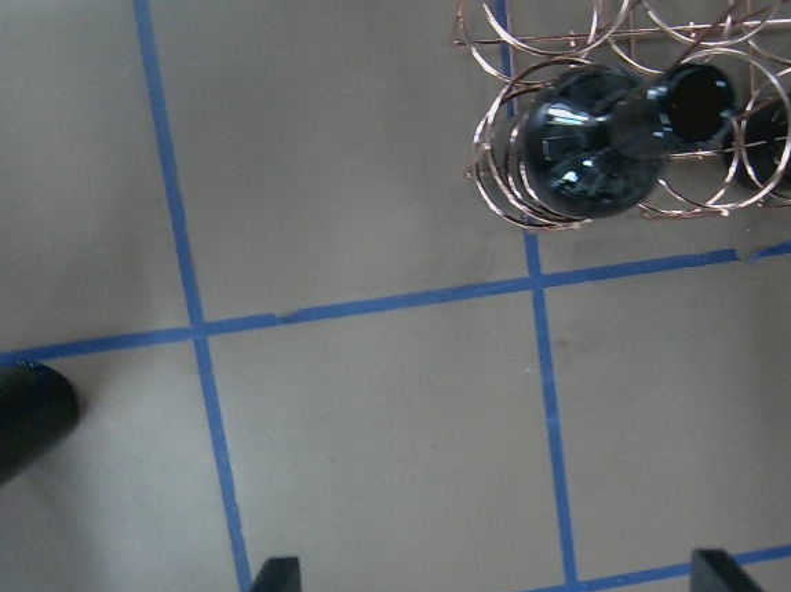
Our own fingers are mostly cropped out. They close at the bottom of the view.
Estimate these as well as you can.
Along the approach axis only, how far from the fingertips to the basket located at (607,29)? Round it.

31 cm along the approach axis.

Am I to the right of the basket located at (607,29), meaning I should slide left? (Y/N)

N

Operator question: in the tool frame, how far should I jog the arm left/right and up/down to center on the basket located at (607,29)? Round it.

The gripper should go 10 cm right and 24 cm up.

